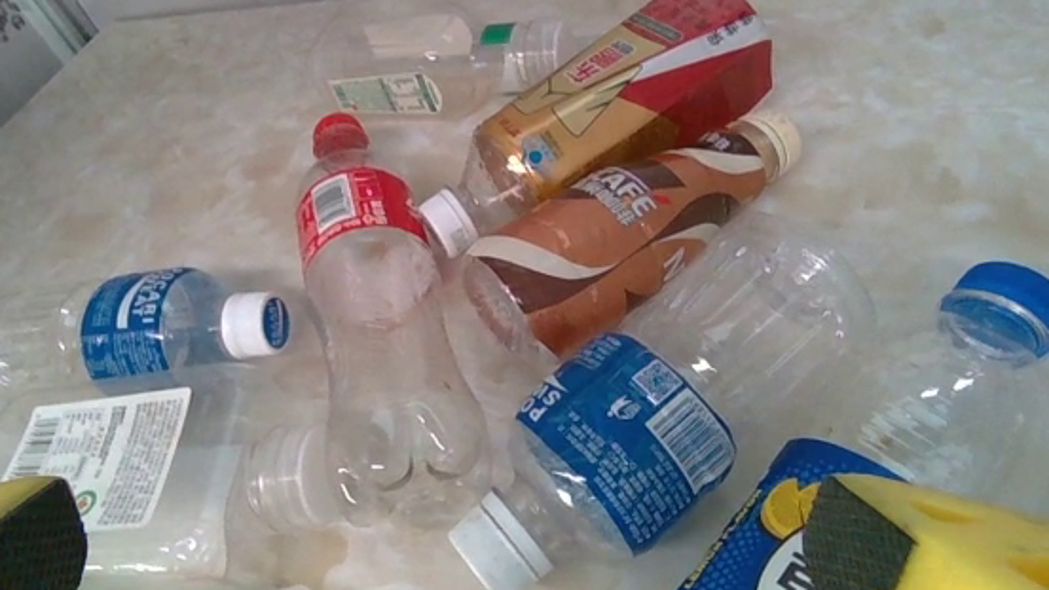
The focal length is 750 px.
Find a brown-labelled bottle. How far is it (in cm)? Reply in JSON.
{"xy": [632, 215], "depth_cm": 29.6}
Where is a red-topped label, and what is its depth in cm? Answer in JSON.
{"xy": [651, 73], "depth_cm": 33.8}
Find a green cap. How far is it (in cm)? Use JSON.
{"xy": [497, 35], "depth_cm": 42.7}
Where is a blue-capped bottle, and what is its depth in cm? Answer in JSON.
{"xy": [974, 338], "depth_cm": 24.5}
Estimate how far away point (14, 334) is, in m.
0.36
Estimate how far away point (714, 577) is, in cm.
19.8
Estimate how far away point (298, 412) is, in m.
0.35
